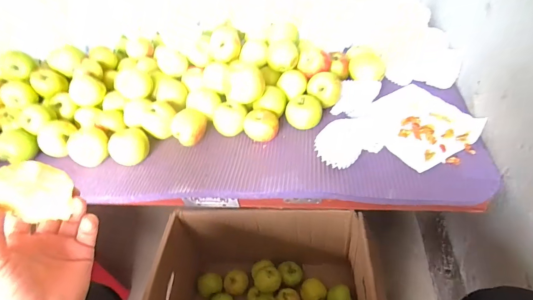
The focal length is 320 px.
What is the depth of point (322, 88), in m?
0.57
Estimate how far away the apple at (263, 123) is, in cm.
56.3
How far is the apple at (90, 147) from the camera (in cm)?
57.8
